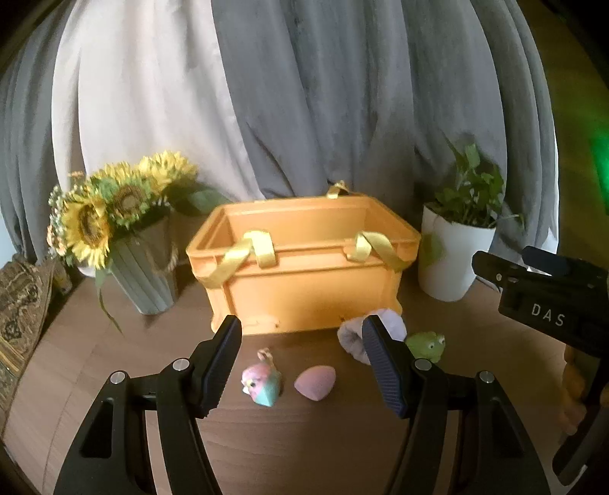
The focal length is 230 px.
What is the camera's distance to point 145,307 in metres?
0.345

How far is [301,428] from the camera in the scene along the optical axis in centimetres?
20.4

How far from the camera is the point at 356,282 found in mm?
298

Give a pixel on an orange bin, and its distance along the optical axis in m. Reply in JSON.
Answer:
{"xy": [304, 281], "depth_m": 0.290}

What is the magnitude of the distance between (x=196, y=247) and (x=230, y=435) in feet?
0.733

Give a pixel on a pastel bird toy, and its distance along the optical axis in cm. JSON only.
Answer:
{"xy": [263, 385], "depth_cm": 21.5}

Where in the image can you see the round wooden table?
(94,361)

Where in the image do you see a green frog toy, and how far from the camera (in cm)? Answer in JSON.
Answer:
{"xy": [428, 342], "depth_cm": 24.6}

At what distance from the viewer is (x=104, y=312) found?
345 mm

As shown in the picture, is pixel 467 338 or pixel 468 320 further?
pixel 468 320

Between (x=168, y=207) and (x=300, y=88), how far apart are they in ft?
0.949

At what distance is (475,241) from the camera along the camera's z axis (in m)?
0.281

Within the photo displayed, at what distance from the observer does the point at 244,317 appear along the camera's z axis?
31.7 centimetres

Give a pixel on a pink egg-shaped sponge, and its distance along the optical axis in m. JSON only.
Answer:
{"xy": [315, 383], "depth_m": 0.227}

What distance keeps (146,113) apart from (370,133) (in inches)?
17.12

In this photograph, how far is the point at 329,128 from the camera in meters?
0.362

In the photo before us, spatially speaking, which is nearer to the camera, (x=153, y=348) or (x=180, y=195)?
(x=153, y=348)

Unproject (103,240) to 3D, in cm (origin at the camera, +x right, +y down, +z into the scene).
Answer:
(-23.7, -2.1, 20.4)

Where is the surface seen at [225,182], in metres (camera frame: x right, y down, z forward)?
(-0.142, -0.143, 0.406)

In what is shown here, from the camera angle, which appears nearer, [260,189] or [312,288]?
[312,288]

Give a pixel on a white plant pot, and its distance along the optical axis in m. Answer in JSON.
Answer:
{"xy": [453, 259], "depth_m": 0.314}

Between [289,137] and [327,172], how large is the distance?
0.336ft

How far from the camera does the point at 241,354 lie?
0.968 feet
